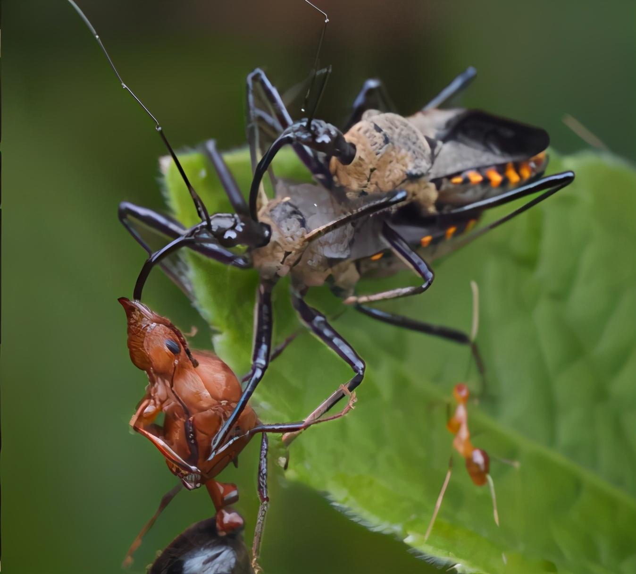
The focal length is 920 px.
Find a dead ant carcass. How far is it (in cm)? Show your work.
Location: (197, 417)
Endpoints: (122, 297), (256, 566)
Size in the image = √((256 - 122)² + (566 - 297)²) = 301 px
True size ≈ 1.5 cm
Distance from the camera = focal length · true size / size in the image = 920 · 1.5 / 301 = 4.6 cm
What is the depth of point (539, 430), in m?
0.05
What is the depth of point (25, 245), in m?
0.06
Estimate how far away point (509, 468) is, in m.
0.05
